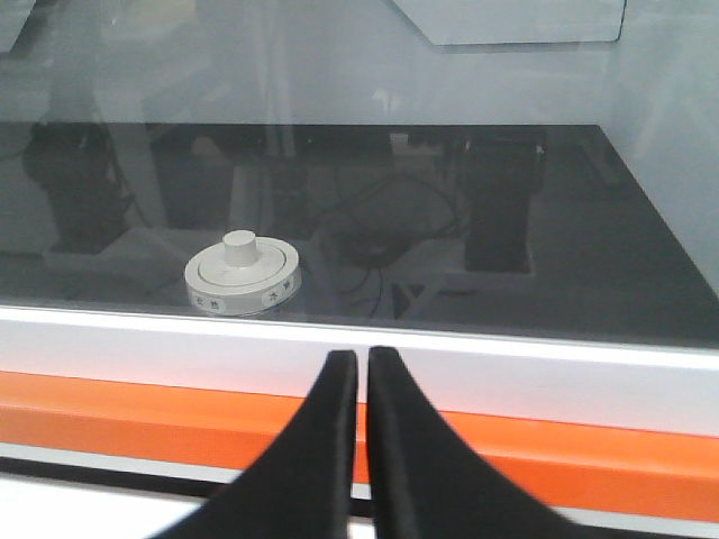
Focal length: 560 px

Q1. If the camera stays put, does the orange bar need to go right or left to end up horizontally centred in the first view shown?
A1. left

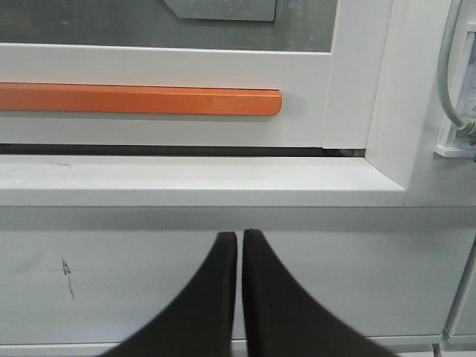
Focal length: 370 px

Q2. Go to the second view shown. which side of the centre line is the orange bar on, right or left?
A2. left

